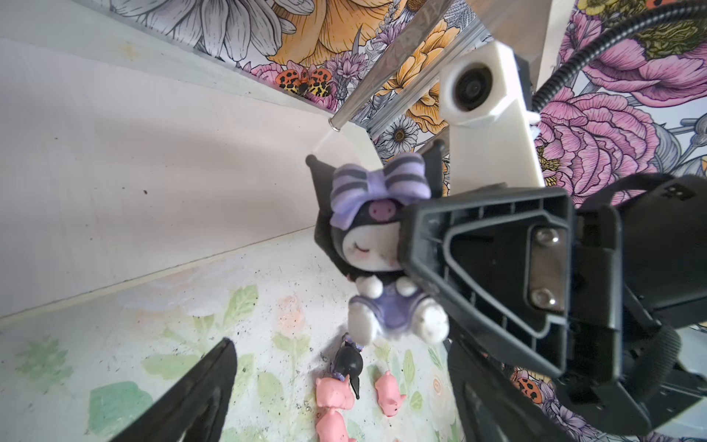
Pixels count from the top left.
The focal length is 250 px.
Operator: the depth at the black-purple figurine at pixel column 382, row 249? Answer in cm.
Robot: 7.4 centimeters
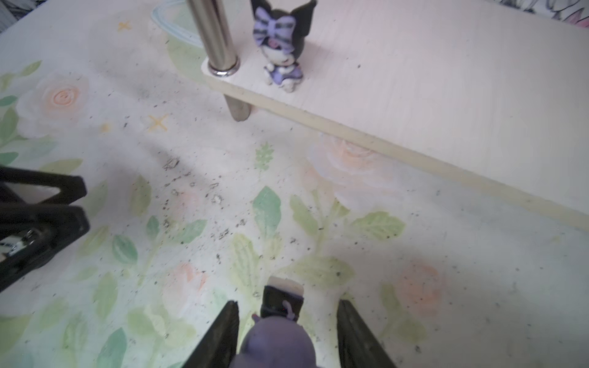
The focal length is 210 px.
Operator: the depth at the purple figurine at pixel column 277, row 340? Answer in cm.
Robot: 7.6 centimeters
